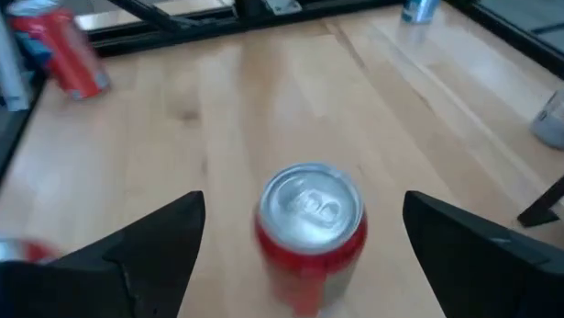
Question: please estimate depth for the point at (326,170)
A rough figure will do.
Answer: 7 inches or so.

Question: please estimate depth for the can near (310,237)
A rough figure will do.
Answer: 6 inches or so.

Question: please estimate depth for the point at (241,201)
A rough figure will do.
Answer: 12 inches or so.

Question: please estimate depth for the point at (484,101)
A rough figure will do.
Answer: 15 inches or so.

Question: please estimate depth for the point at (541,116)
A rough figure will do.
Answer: 13 inches or so.

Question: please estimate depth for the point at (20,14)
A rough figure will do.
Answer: 13 inches or so.

